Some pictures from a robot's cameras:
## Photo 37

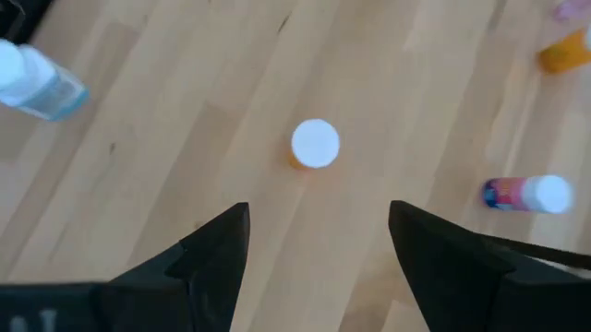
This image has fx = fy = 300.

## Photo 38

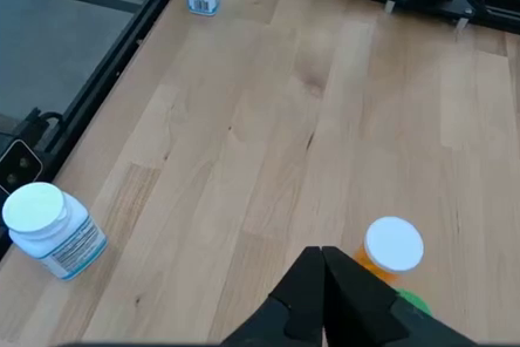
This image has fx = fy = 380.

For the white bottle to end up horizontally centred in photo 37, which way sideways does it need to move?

right

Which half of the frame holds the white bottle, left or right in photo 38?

left

